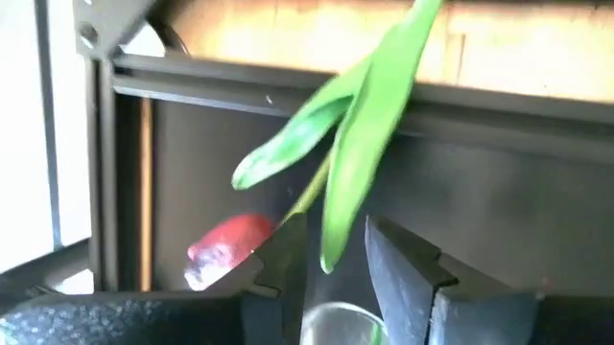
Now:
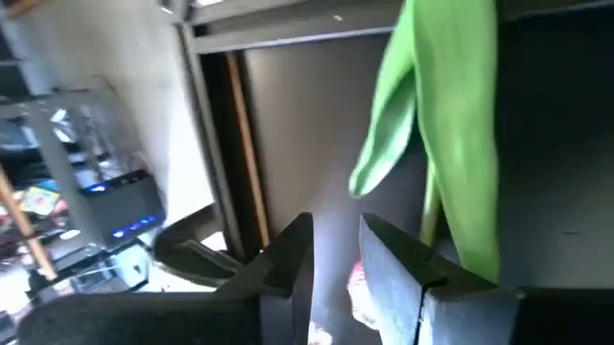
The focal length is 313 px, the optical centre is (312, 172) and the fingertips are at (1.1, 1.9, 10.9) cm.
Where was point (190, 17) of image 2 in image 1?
[114, 57]
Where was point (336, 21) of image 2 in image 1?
[266, 101]
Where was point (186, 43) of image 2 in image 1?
[102, 78]
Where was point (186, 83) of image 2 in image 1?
[91, 114]
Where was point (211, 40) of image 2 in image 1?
[135, 84]
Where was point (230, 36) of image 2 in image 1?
[160, 87]
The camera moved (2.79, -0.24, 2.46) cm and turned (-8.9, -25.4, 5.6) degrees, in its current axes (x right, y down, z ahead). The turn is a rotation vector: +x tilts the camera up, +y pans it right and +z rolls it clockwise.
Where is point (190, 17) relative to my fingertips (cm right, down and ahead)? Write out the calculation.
Same point in image 1: (114, 57)
Lens distortion: small
Corrected for the turn = (114, 57) rotated by (8.9, 25.4, -5.6) degrees = (257, 34)
Shift in x = 257 − 190 = 67 px
Pixels from centre = 257 − 312 = -55 px
Depth = (focal length × move right − pixels from centre × move ahead) ÷ shift = (313 × 2.79 − (-55) × 2.46) ÷ 67 = (873.27 − (-135.3)) ÷ 67 = 1008.57 ÷ 67 = 15.1 cm
Right of the camera ≈ -6.0 cm
Down from the camera ≈ -7.6 cm
Offset = (right, down, depth) − fingertips = (-6.0, -7.6, 15.1) − (1.1, 1.9, 10.9) = (-7.1, -9.5, 4.2) cm
Between the fingers? no
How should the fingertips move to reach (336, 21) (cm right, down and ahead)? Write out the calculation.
Same point in image 1: (266, 101)
Lens distortion: small
Corrected for the turn = (266, 101) rotated by (8.9, 25.4, -5.6) degrees = (399, 42)
Shift in x = 399 − 336 = 63 px
Pixels from centre = 399 − 312 = 87 px
Depth = (focal length × move right − pixels from centre × move ahead) ÷ shift = (313 × 2.79 − 87 × 2.46) ÷ 63 = (873.27 − 214.02) ÷ 63 = 659.25 ÷ 63 = 10.5 cm
Right of the camera = (x − centre x) × depth ÷ focal length = (336 − 312) × 10.5 ÷ 313 = 0.8 cm
Down from the camera = (y − centre y) × depth ÷ focal length = (21 − 172) × 10.5 ÷ 313 = -5.1 cm
Offset = (right, down, depth) − fingertips = (0.8, -5.1, 10.5) − (1.1, 1.9, 10.9) = (-0.3, -7.0, -0.4) cm
Between the fingers? no
